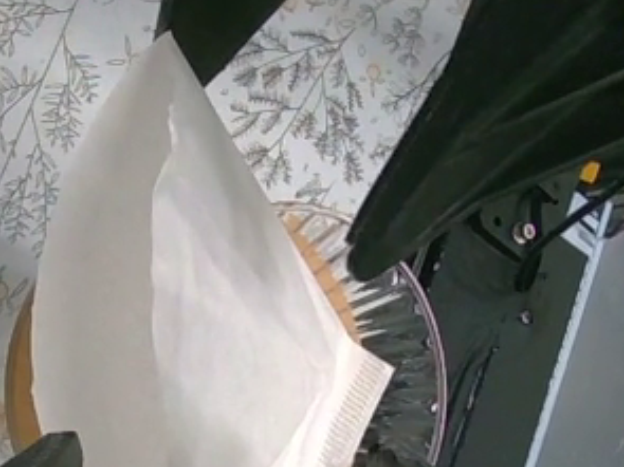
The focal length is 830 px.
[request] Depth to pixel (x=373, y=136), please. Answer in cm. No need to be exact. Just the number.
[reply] 49
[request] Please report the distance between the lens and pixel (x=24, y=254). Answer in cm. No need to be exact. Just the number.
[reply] 36
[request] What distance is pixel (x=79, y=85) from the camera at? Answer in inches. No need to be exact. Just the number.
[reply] 15
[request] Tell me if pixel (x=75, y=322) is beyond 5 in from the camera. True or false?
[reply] True.
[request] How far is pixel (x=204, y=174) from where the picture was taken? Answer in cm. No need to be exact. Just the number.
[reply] 17
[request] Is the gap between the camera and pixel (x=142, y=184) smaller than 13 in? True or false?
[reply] True.
